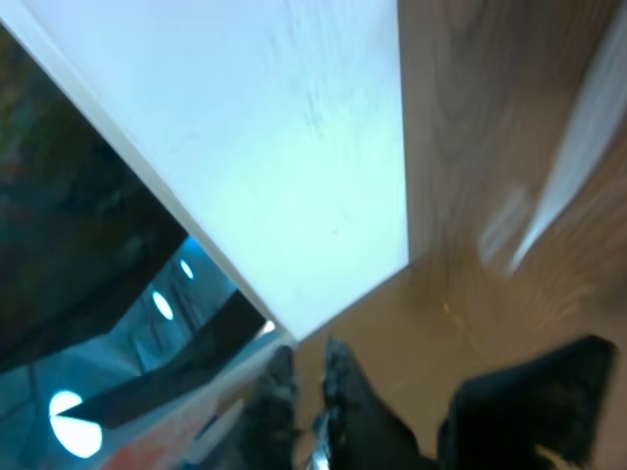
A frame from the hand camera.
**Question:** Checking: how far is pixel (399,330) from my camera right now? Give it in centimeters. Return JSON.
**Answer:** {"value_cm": 104.5}

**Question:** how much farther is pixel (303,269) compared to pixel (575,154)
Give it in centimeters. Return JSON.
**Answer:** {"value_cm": 41.9}

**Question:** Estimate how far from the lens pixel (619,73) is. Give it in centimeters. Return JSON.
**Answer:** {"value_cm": 33.0}

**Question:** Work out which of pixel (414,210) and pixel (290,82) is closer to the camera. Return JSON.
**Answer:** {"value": "pixel (290,82)"}

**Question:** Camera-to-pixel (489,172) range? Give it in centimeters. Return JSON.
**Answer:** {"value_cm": 55.7}

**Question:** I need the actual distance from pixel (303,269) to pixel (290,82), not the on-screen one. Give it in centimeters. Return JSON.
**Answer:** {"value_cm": 41.1}

